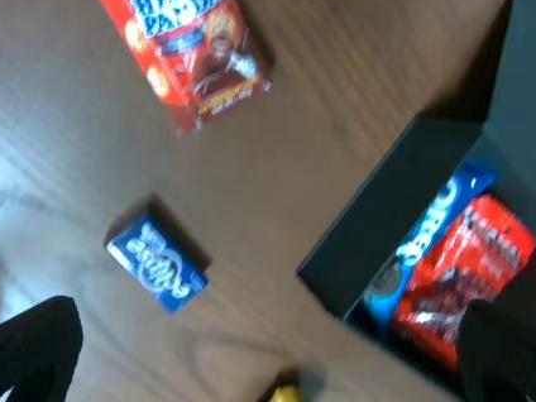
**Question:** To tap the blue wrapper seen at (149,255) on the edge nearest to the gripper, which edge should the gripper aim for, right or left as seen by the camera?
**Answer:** right

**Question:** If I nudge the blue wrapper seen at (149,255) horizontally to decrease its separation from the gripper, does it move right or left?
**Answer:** right

